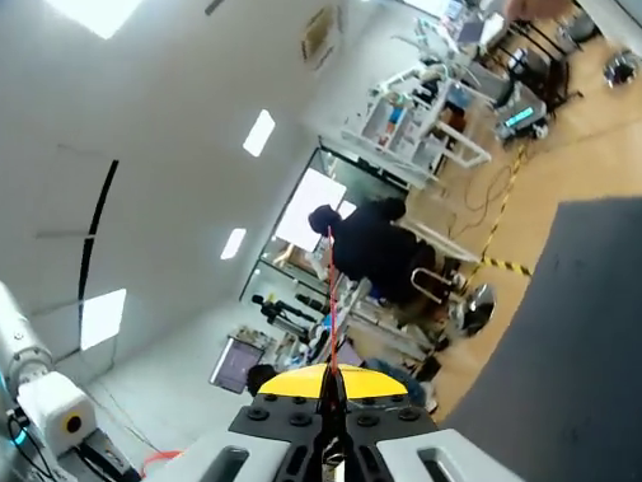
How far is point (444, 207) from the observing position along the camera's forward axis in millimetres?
3058

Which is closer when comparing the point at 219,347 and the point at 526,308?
the point at 526,308

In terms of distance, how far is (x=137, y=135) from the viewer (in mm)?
1534

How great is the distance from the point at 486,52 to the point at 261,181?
3770mm

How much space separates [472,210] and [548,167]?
1020mm

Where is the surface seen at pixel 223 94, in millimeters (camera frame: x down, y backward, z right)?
(-1421, -2205, -962)

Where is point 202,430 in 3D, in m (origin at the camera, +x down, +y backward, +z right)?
(2.113, -2.251, -1.372)

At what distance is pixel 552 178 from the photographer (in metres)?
1.190

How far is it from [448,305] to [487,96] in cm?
177.8

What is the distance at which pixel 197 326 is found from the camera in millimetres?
4234

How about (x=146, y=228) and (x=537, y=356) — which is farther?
(x=146, y=228)

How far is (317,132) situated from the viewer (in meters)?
4.589

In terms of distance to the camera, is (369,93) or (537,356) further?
(369,93)

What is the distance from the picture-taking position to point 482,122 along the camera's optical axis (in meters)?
2.873

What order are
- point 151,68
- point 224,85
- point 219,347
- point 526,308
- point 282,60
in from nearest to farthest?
point 526,308 < point 151,68 < point 224,85 < point 282,60 < point 219,347

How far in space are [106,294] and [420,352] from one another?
279.9cm

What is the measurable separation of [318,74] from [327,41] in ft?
2.053

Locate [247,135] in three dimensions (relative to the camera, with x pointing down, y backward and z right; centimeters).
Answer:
(-134.3, -314.1, -94.5)

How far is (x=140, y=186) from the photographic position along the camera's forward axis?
73.42 inches

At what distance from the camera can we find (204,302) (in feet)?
14.999

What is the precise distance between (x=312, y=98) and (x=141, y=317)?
14.047ft

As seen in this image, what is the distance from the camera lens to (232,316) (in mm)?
5205

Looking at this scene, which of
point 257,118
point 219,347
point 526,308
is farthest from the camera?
point 219,347
